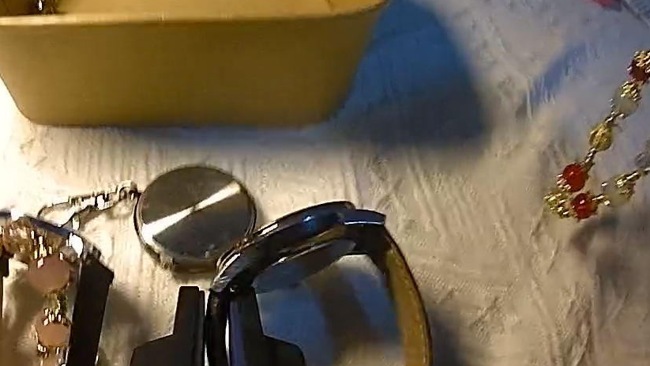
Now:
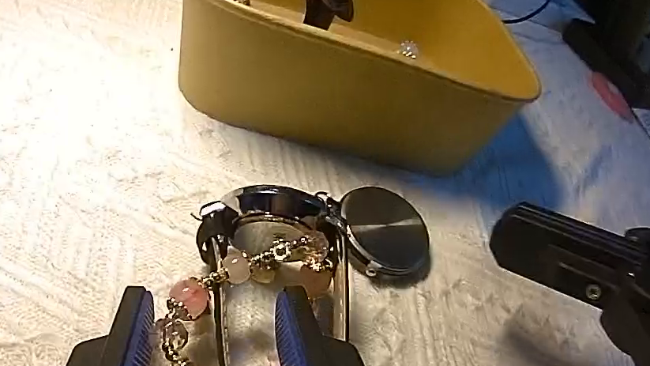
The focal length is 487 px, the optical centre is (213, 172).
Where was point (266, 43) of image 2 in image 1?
[26, 47]
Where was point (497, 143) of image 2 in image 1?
[403, 71]
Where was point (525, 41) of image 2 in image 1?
out of view
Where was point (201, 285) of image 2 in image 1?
out of view
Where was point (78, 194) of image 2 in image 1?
out of view
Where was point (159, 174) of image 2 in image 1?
out of view
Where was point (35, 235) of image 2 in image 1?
out of view
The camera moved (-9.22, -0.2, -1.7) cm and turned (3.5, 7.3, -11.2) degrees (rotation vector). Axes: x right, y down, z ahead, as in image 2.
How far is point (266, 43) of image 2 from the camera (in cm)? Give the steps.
In image 1: (26, 47)
Lens distortion: too large to triangulate
Depth ≈ 16.3 cm
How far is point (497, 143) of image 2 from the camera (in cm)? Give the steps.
In image 1: (403, 71)
Lens distortion: too large to triangulate
Depth ≈ 23.7 cm
